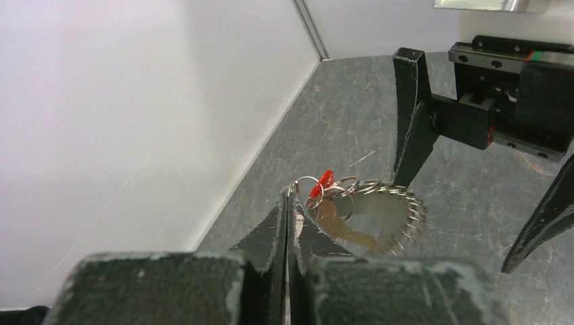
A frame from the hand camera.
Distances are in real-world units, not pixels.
the spot at x=51, y=84 to the spot at x=513, y=221 straight line:
31.9 inches
measured distance the spot at x=15, y=248 to the spot at x=329, y=137:
26.4 inches
distance from camera to the spot at x=15, y=248:
19.8 inches
the spot at x=109, y=62 → the spot at x=549, y=163 length:
32.3 inches
the spot at x=109, y=62 vs the spot at x=297, y=248 depth delta:
19.2 inches
estimated depth of the spot at x=549, y=163:
19.2 inches
the spot at x=329, y=137 rearward offset from the spot at x=513, y=221:
11.9 inches
